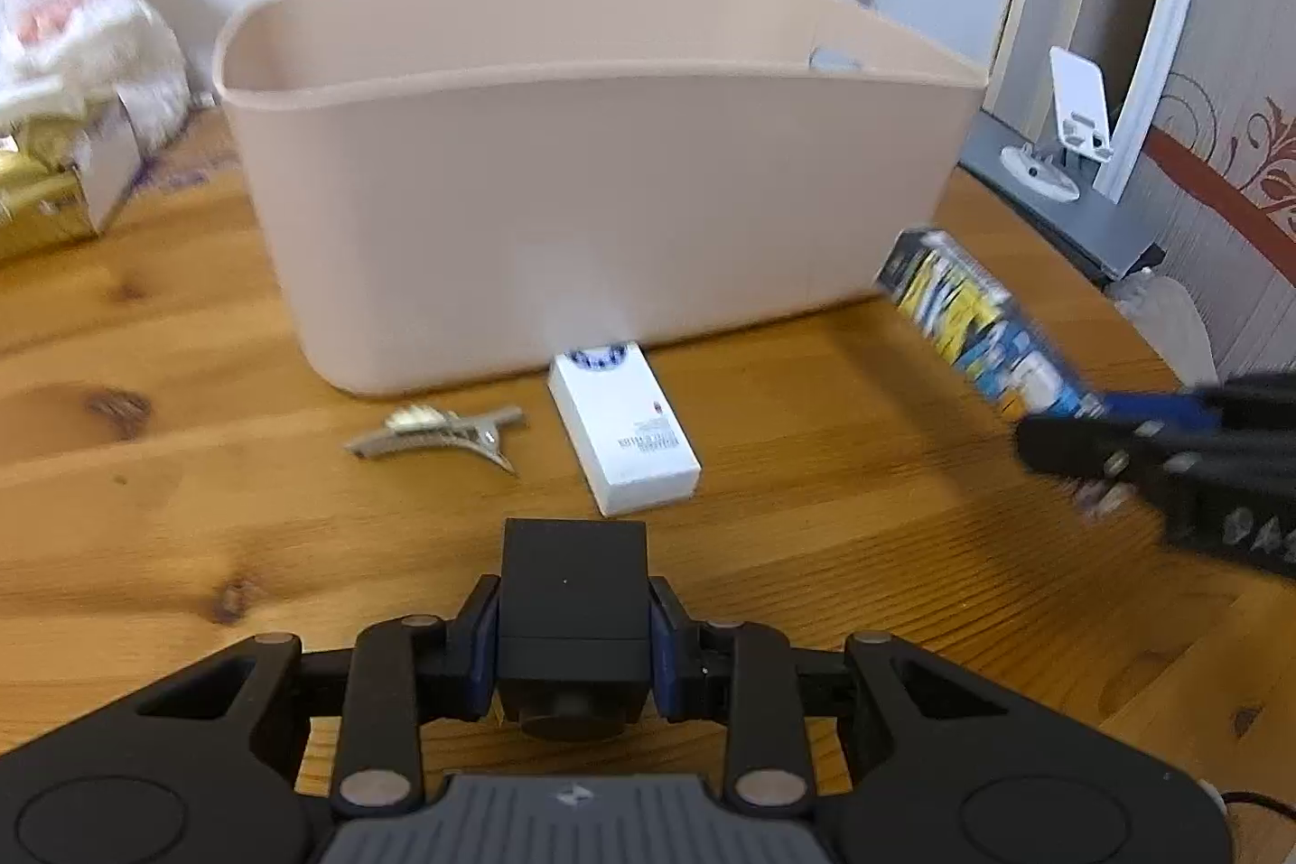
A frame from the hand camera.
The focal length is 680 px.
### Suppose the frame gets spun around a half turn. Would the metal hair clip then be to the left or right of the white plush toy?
left

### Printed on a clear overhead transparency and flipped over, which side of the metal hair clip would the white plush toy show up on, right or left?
right

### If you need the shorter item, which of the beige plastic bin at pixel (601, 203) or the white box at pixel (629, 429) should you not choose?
the beige plastic bin

